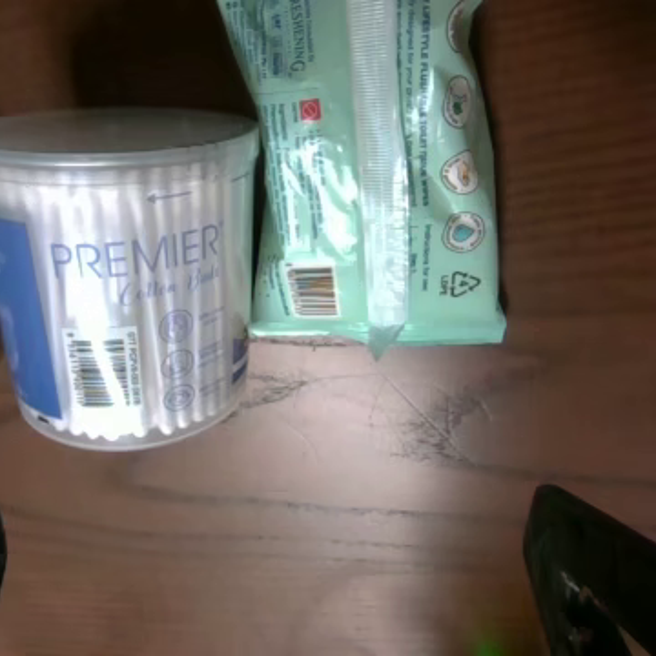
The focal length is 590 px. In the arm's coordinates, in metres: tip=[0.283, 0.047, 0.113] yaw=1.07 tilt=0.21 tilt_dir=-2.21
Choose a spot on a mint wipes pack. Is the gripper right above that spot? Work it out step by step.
Mint wipes pack: at (361, 265)
Spot straight below the gripper: (322, 308)
Error right in the image: about 0.012 m
Error up in the image: about 0.018 m
Image right, in the arm's axes = (cos(yaw), sin(yaw)) = (cos(1.07), sin(1.07)) = (0.480, 0.877)
Image up, in the arm's axes = (-sin(yaw), cos(yaw)) = (-0.877, 0.480)
Move = error right * image right + error up * image up = 0.012 * (0.480, 0.877) + 0.018 * (-0.877, 0.480) = (-0.010, 0.019) m
Goal = tip + move = (0.283, 0.047) + (-0.010, 0.019) = (0.273, 0.066) m
Length of the move = sqrt((-0.010)^2 + 0.019^2) = 0.021 m
Lined up (within 0.02 m)? 0.021 >= 0.02, so no
